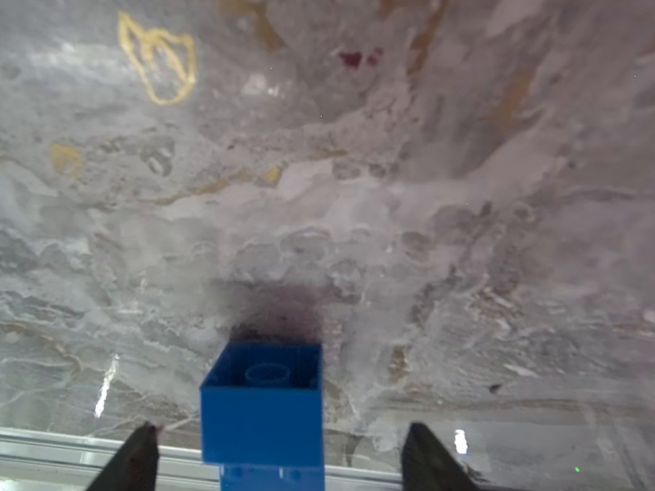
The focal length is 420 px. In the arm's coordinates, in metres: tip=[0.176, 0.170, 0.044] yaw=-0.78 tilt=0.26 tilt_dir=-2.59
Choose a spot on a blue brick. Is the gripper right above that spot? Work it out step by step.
Blue brick: pixel (261, 415)
Where the gripper would land: (280, 394)
Offset right in the image ≈ -0.004 m
Offset up in the image ≈ -0.006 m
Image right, in the arm's axes = (cos(yaw), sin(yaw)) = (cos(-0.78), sin(-0.78)) = (0.711, -0.703)
Image up, in the arm's axes = (-sin(yaw), cos(yaw)) = (0.703, 0.711)
Move = offset right · image right + offset up · image up = -0.004 · (0.711, -0.703) + (-0.006) · (0.703, 0.711) = (-0.007, -0.001) m
New position = tip + move = (0.176, 0.170) + (-0.007, -0.001) = (0.169, 0.169) m
Length of the move = √((-0.007)² + (-0.001)²) = 0.007 m
Lined up (within 0.02 m)? 0.007 < 0.02, so yes
